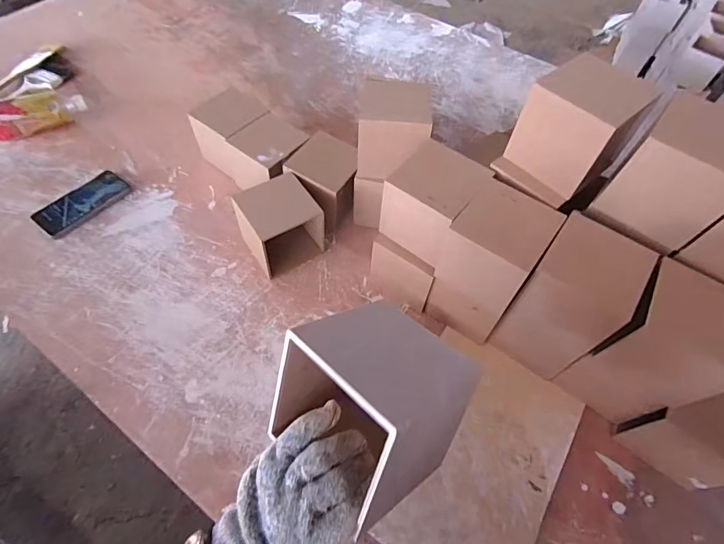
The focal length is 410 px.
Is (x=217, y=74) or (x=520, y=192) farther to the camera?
(x=217, y=74)

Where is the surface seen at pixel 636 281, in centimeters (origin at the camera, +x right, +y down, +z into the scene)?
(31.7, 1.1, 47.1)

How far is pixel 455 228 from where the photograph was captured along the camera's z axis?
0.502 meters

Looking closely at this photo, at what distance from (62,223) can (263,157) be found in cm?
38.9

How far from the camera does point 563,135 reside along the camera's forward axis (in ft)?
1.594

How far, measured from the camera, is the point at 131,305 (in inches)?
26.29

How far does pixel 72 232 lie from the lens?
73.7cm

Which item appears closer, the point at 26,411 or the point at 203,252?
the point at 203,252

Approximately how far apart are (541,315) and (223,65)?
965mm

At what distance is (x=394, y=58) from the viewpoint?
1070 mm

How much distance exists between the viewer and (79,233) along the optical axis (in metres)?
0.741

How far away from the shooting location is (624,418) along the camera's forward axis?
0.558 metres

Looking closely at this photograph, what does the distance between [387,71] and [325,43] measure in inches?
7.91

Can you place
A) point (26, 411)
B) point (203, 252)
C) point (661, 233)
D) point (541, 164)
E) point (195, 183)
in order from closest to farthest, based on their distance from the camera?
point (661, 233), point (541, 164), point (203, 252), point (195, 183), point (26, 411)

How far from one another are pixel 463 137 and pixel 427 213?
0.480 metres

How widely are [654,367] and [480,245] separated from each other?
0.254m

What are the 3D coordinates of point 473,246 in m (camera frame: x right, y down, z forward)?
(0.137, -0.031, 0.501)

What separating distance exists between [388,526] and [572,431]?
294mm

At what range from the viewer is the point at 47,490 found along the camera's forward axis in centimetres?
115.8

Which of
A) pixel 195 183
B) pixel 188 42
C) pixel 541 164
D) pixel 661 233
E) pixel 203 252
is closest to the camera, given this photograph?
pixel 661 233

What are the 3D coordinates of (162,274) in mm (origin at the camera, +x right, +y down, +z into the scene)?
(-342, 5, 700)

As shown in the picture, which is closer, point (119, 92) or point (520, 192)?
point (520, 192)

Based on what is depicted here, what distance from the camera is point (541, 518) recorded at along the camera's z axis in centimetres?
52.5
